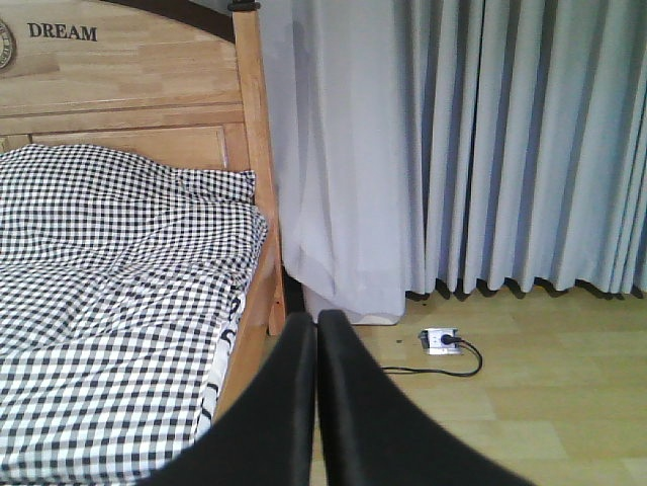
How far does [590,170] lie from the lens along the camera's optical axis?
165.1 centimetres

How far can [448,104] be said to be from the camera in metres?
1.596

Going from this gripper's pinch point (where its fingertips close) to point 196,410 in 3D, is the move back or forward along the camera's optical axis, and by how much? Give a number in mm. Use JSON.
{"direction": "forward", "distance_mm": 582}

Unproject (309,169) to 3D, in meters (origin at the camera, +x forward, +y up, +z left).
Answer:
(1.586, 0.164, 0.013)

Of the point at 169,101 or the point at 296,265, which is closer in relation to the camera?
the point at 169,101

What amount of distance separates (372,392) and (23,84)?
5.359 ft

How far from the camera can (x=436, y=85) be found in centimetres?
157.2

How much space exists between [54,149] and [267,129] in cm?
58.9

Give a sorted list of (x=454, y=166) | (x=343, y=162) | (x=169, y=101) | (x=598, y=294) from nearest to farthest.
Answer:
(x=169, y=101), (x=343, y=162), (x=454, y=166), (x=598, y=294)

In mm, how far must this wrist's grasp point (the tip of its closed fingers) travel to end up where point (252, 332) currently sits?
1067

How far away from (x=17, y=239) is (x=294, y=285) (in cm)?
84.5

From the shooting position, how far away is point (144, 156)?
1484 millimetres

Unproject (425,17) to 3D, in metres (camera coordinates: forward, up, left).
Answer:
(1.521, 0.612, -0.334)

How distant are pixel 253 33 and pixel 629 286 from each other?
151.1 centimetres

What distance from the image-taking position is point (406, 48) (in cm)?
153.7

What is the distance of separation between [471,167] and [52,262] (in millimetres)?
1261

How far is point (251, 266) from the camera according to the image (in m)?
1.192

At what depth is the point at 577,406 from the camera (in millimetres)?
1362

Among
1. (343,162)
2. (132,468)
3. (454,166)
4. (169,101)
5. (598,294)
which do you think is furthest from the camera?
(598,294)

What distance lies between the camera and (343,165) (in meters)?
1.554

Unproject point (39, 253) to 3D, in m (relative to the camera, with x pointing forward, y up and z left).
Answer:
(1.195, -0.075, 0.646)

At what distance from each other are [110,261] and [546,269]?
1491mm

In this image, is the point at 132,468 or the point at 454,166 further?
the point at 454,166

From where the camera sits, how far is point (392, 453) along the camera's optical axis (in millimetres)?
65

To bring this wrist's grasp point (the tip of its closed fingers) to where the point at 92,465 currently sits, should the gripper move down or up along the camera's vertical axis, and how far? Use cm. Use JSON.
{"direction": "down", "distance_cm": 27.7}

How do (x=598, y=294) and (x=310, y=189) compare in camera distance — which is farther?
(x=598, y=294)

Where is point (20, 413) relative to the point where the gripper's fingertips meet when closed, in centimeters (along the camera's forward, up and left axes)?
(55.0, -22.4, 38.9)
